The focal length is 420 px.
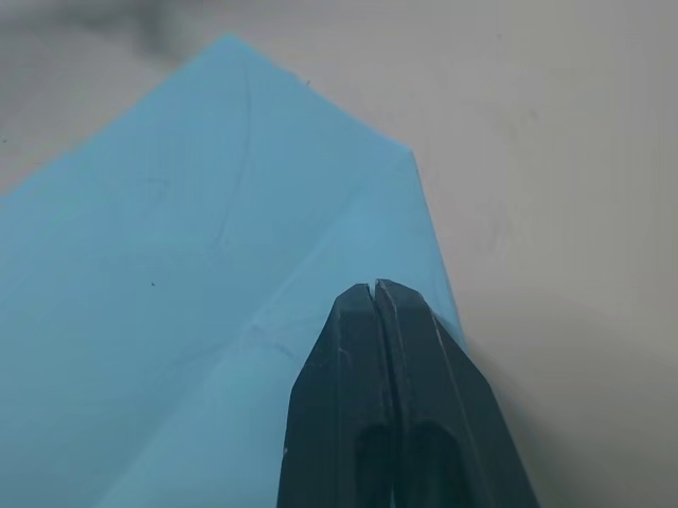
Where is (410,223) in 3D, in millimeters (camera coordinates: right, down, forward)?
(19, -7, 110)

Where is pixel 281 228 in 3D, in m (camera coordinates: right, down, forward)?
(-0.016, -0.006, 0.113)

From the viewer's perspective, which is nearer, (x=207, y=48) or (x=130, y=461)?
(x=130, y=461)

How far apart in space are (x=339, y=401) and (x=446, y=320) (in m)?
0.046

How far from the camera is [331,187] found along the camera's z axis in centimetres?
11.8

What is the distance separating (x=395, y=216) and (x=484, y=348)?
1.58 inches

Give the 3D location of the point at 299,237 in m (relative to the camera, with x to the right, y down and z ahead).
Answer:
(-0.011, -0.004, 0.111)

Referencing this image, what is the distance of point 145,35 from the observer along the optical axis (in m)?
0.170

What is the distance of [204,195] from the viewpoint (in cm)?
12.1

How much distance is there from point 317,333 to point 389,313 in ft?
0.092

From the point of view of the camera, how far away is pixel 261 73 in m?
0.143

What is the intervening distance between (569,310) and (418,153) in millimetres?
60

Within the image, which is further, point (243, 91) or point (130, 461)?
point (243, 91)

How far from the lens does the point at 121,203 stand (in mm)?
123

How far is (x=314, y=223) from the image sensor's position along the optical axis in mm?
113

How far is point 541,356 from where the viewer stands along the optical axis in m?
0.097

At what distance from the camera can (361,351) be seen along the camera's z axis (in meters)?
0.068

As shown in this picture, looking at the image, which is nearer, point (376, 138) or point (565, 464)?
point (565, 464)

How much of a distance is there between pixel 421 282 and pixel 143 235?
3.06 inches

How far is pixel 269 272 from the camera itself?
0.107 m
